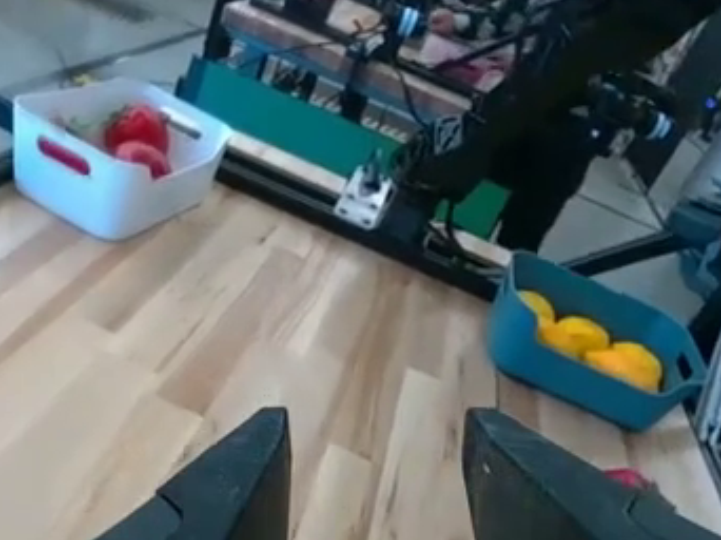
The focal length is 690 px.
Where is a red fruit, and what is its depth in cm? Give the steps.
Pixel: (138, 125)
Edges: (104, 126), (167, 129)
Size in pixels = √((167 - 104)² + (129 - 126)²) = 63 px
True size ≈ 6.8 cm
Distance from the camera = focal length · true size / size in pixels = 690 · 6.8 / 63 = 74.5 cm
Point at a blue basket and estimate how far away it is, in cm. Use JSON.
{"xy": [578, 296], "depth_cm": 73.9}
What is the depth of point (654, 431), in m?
0.680
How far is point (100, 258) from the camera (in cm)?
58.9
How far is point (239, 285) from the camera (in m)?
0.632
